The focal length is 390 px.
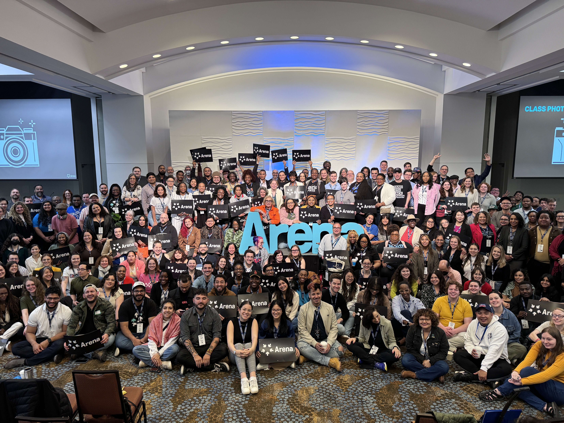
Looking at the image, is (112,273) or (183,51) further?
(183,51)

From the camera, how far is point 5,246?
754 centimetres

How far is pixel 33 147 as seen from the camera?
12.8 meters

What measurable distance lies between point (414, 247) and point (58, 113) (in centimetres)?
1192

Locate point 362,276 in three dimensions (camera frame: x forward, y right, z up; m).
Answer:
(6.50, 1.35, -1.09)

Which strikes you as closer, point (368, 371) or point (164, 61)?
point (368, 371)

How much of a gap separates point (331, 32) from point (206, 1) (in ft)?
8.74

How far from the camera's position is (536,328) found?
17.7ft

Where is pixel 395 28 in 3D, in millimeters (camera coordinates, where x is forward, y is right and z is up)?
(8258, 2417, 3890)

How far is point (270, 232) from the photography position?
802cm

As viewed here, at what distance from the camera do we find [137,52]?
8430 mm

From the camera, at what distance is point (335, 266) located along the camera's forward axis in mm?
6945

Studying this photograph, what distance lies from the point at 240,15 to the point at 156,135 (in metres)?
5.46

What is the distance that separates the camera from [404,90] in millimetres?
12445

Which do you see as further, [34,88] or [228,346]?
[34,88]

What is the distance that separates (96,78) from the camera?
899 cm

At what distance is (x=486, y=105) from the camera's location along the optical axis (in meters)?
11.6

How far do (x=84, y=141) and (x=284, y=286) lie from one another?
10.6 meters

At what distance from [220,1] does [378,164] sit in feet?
22.2

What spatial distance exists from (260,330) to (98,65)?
6866mm

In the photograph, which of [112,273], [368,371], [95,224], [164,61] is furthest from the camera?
[164,61]

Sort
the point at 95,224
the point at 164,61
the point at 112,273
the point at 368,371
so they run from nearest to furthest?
1. the point at 368,371
2. the point at 112,273
3. the point at 95,224
4. the point at 164,61

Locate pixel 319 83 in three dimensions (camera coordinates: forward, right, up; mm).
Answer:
(12523, 1205, 4145)
